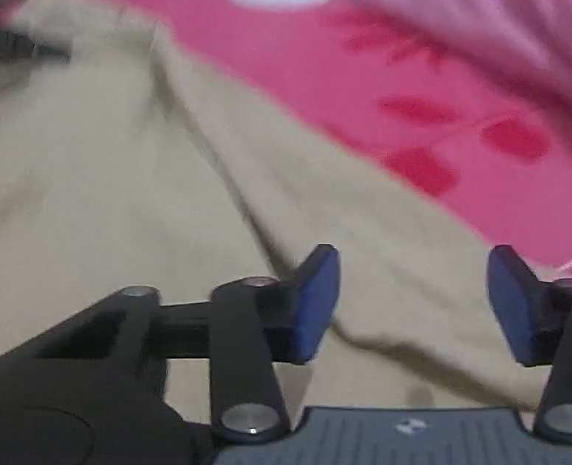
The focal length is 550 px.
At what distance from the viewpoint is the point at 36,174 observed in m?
0.32

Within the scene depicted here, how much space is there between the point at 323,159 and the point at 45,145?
0.19 metres

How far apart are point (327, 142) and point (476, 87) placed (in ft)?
0.56

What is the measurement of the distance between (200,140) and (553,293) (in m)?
0.28

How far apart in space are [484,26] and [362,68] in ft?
0.36

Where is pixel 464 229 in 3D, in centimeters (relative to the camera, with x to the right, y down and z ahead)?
(9.5, -0.1, 28.5)

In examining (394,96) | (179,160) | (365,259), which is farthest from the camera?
(394,96)

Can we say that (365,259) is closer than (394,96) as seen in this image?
Yes

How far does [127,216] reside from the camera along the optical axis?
302 mm

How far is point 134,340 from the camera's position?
86 mm

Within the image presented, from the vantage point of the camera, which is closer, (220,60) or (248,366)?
(248,366)

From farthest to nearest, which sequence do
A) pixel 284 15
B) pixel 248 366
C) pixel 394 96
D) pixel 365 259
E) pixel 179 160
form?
pixel 284 15, pixel 394 96, pixel 179 160, pixel 365 259, pixel 248 366

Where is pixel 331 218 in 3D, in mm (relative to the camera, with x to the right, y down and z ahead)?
(25, -8, 299)

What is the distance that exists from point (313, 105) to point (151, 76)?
0.419ft

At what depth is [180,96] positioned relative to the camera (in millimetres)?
372

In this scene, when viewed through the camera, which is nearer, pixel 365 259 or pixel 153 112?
pixel 365 259

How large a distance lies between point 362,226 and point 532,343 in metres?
0.20

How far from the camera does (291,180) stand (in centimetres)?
32.0

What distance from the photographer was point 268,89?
0.43 meters

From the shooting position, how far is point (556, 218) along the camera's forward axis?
12.70 inches

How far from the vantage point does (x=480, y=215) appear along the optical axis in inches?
12.84

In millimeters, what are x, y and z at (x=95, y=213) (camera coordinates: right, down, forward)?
(-110, -8, 304)

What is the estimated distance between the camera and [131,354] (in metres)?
0.08
